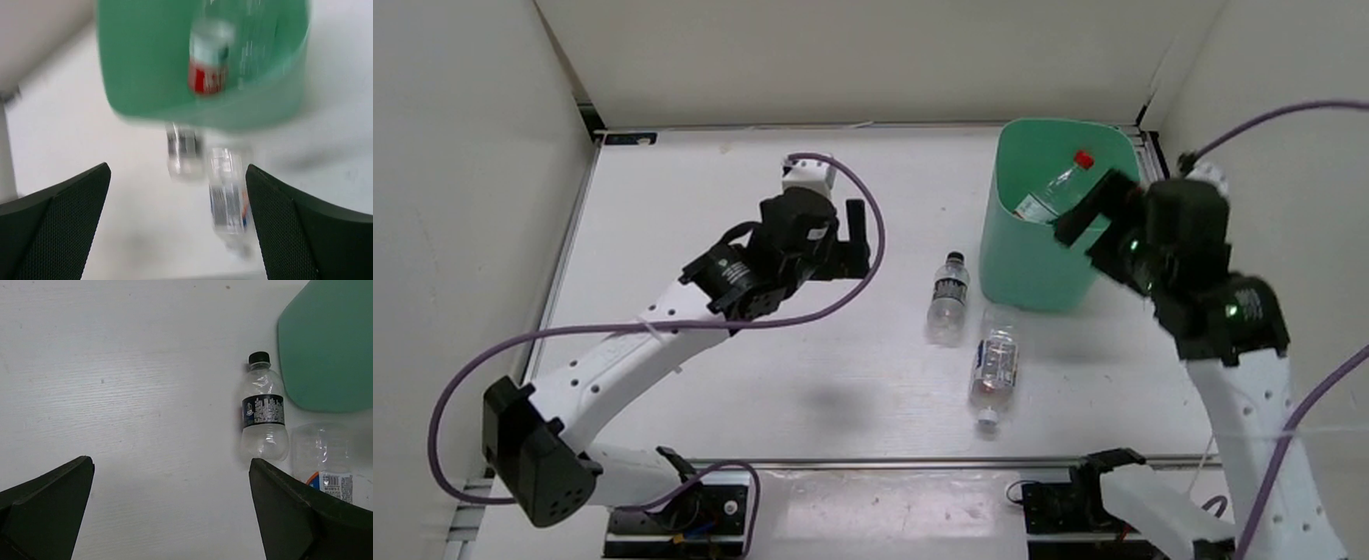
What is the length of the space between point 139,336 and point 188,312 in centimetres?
8.6

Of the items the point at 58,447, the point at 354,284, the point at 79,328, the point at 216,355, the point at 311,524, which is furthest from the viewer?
the point at 216,355

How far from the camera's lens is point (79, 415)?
1.209 feet

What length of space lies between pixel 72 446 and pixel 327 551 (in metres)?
0.34

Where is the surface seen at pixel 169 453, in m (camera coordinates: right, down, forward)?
(-0.023, 0.046, 0.390)

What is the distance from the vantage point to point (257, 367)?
0.41 m

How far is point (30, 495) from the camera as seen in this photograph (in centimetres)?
9.0

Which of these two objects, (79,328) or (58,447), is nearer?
(58,447)

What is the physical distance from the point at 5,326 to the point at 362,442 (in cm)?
56.1

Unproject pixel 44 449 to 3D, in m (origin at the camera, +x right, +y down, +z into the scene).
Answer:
(-0.179, 0.037, 0.350)

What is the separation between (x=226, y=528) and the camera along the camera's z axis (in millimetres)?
391

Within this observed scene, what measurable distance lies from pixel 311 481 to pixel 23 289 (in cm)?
47.0

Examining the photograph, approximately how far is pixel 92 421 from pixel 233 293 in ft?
0.98

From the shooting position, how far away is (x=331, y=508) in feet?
0.26

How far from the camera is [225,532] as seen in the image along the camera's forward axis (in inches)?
15.33

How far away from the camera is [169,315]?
0.43 m

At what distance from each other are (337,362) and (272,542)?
298 mm

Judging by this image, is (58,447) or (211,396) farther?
(211,396)

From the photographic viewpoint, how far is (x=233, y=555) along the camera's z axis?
38.6 cm

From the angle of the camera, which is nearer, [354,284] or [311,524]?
[311,524]

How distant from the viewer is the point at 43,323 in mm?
377

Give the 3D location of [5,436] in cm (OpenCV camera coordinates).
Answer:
(-22.4, 2.1, 34.2)

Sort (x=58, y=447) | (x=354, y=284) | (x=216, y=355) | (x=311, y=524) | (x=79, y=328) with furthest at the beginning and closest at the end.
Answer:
(x=216, y=355) > (x=79, y=328) > (x=58, y=447) > (x=354, y=284) > (x=311, y=524)
